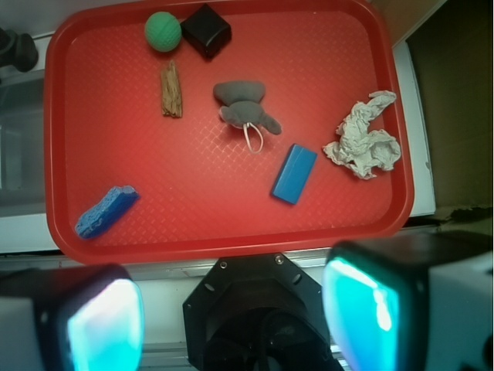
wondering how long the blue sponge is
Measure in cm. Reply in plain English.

The length of the blue sponge is about 7.9 cm.

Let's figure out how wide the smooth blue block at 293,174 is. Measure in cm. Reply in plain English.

The physical width of the smooth blue block at 293,174 comes out to 3.1 cm.

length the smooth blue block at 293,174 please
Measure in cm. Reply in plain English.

Based on the photo, the length of the smooth blue block at 293,174 is estimated at 6.0 cm.

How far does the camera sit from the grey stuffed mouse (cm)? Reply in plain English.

From the look of it, the grey stuffed mouse is 25.0 cm from the camera.

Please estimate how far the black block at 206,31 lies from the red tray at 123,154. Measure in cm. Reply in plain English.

In the real scene, the black block at 206,31 and the red tray are separated by 16.3 cm, point to point.

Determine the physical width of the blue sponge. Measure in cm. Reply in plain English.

In reality, the blue sponge is 2.8 cm wide.

